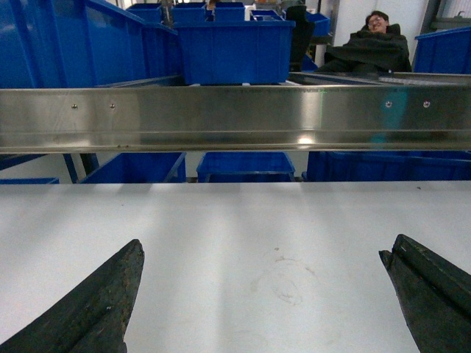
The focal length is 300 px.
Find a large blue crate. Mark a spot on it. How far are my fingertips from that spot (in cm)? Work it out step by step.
Where the fingertips would meet: pixel (268, 251), depth: about 10.0 cm
Large blue crate: pixel (219, 64), depth: about 89.1 cm
Ahead = object depth - fingertip depth = 89.1 - 10.0 = 79.1 cm
Right of the fingertips: about -7.7 cm
Down from the fingertips: about -38.2 cm
Distance = sqrt(ahead^2 + right^2 + down^2) = sqrt(79.1^2 + (-7.7)^2 + (-38.2)^2) = 88.2 cm
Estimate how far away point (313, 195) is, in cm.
51.1
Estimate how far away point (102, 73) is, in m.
0.585
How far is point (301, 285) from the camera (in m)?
0.344
